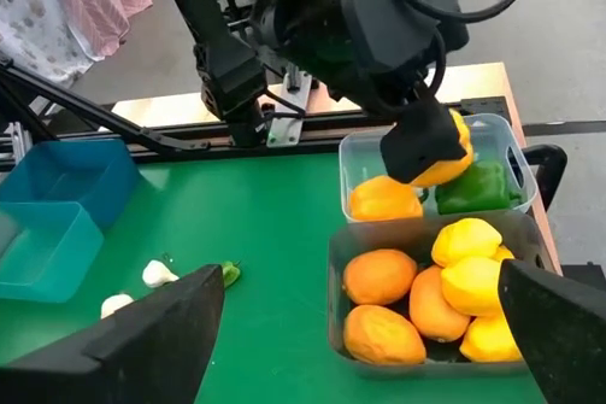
Prompt: What's the planar correction from the current tool axis to the yellow bell pepper @ (489, 345)? Use a full sentence.
Response: The in-plane displacement between the gripper axis and the yellow bell pepper @ (489, 345) amounts to 14.2 cm right and 17.0 cm down.

Prompt: how far till the fingertips are even with the yellow bell pepper @ (489, 345)
Use a full sentence.
Response: Along the gripper's pointing direction, the yellow bell pepper @ (489, 345) lies ahead of the fingertips by 18.3 cm.

